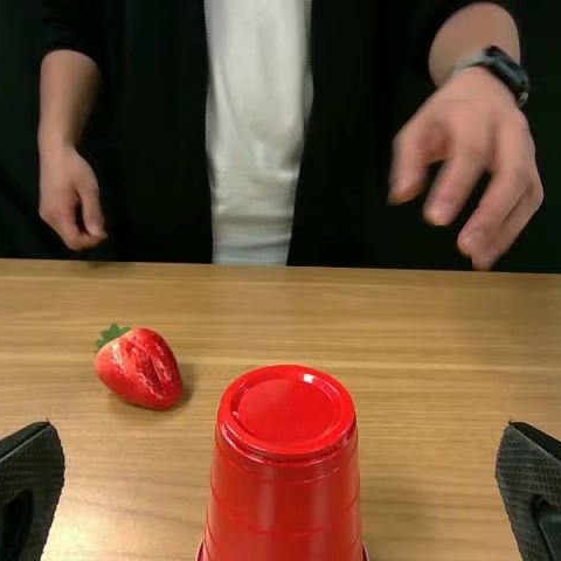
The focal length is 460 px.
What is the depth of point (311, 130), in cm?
60.8
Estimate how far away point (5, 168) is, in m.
0.701
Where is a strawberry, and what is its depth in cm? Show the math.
Location: (136, 361)
Opposite edges: (94, 360), (179, 373)
Apparent span = √((179 - 94)² + (373 - 360)²) = 86 px
Physical span ≈ 6.9 cm
Depth = focal length · physical span / apparent span = 460 · 6.9 / 86 = 36.9 cm
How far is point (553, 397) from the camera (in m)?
0.390
